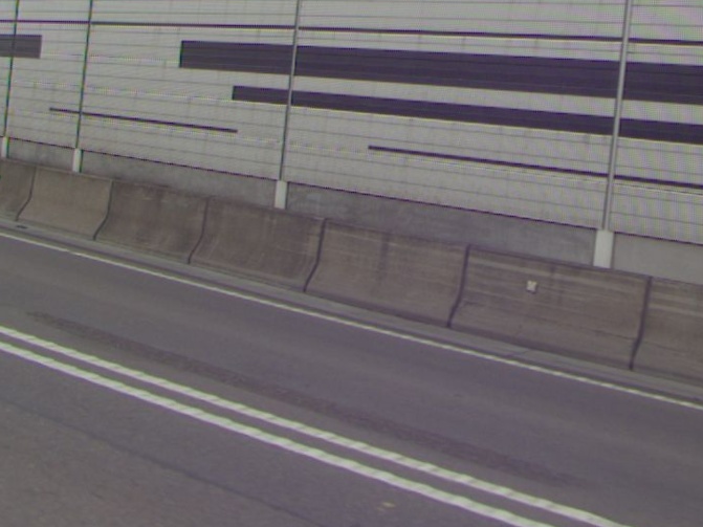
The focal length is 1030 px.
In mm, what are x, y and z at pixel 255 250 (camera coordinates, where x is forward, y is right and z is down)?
(12605, -1117, -163)

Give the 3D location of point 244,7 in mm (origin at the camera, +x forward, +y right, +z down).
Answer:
(14900, -1517, -3539)

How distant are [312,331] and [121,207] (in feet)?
19.4

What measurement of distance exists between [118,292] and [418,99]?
4470 mm

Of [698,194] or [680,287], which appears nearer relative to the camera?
[680,287]

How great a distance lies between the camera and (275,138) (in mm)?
14483

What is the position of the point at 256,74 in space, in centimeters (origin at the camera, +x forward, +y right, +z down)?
(1470, -132, -257)

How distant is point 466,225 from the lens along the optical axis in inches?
487

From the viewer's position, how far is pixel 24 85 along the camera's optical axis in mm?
19142

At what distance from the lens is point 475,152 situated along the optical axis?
1224 cm

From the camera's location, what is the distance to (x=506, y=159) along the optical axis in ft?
39.1

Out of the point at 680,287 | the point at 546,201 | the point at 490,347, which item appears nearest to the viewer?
the point at 680,287

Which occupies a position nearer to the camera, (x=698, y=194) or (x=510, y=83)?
(x=698, y=194)

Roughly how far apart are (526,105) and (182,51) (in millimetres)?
6291

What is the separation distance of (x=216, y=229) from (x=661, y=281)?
592 centimetres

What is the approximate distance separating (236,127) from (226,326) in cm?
630

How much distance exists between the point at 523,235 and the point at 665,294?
286 centimetres

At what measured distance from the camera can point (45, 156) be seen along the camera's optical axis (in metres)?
18.6

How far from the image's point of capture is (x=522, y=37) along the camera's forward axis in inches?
461

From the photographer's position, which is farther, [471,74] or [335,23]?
[335,23]

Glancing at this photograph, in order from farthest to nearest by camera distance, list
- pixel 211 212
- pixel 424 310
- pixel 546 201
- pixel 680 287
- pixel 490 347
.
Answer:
pixel 211 212 > pixel 546 201 > pixel 424 310 > pixel 490 347 > pixel 680 287

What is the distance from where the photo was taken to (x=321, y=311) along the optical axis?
10.8 m

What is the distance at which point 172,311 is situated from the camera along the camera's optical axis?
9.67 metres
